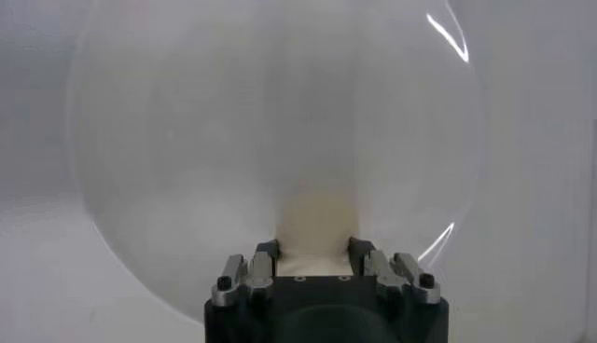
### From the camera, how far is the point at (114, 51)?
19.2 centimeters

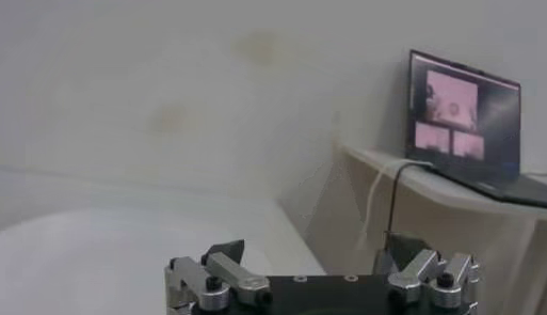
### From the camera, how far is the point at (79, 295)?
37.1 centimeters

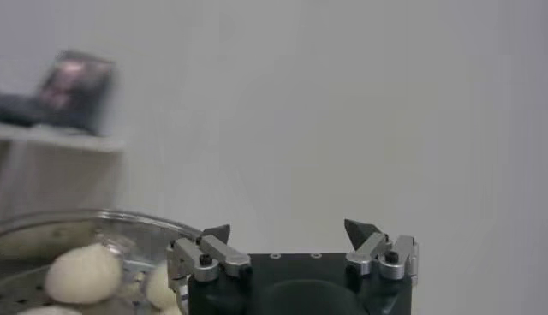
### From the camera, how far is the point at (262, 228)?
65.8 centimeters

